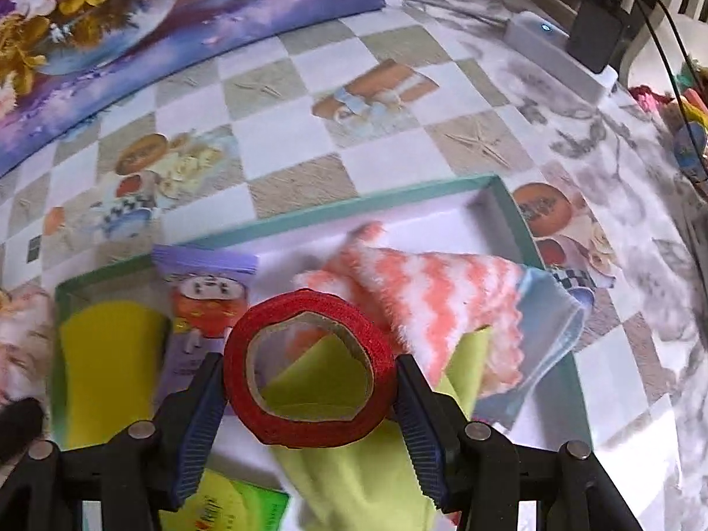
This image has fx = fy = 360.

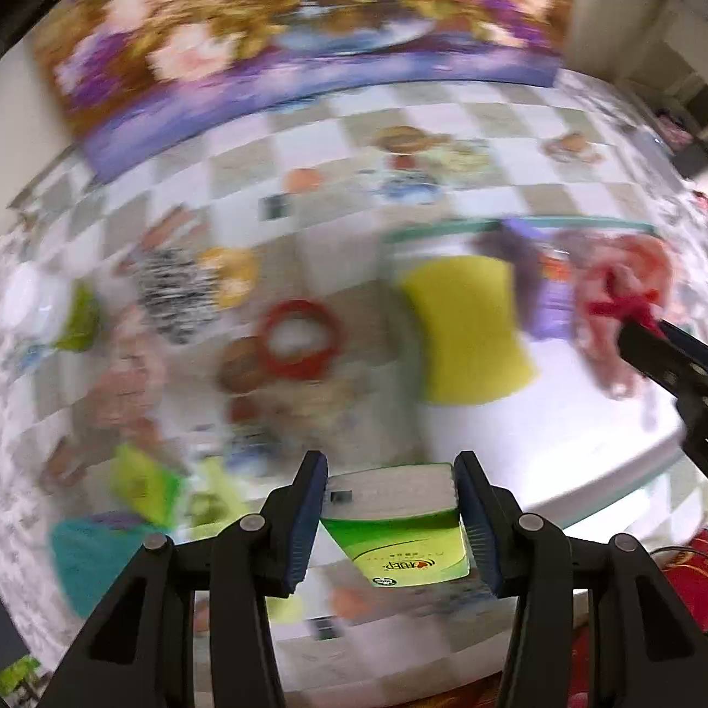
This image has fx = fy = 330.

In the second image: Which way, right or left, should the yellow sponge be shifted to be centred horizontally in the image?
left
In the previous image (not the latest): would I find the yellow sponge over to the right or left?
left
